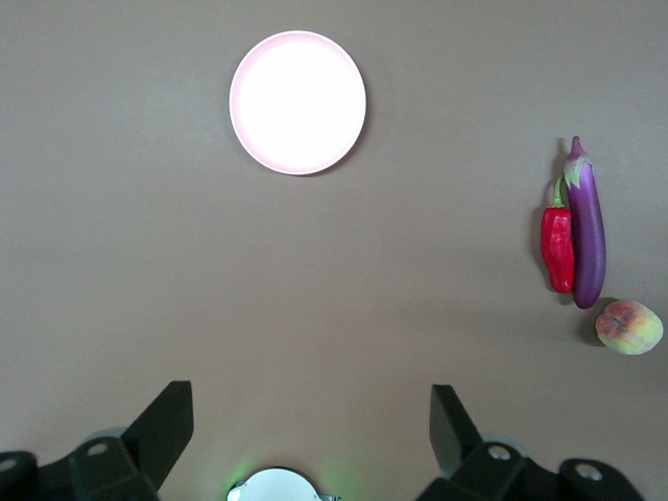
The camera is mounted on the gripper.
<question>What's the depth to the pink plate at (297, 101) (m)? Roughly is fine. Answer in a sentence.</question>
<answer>The pink plate at (297, 101) has a depth from the camera of 0.60m.</answer>
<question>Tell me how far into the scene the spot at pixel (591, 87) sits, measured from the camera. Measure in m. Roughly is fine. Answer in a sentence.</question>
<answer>The camera is separated from the spot at pixel (591, 87) by 0.57m.</answer>
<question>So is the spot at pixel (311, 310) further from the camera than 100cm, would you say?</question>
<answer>nope</answer>
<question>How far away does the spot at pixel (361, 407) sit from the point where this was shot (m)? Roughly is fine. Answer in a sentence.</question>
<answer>The distance from the camera to the spot at pixel (361, 407) is 0.68m.</answer>
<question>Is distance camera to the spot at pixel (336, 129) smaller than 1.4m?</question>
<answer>yep</answer>
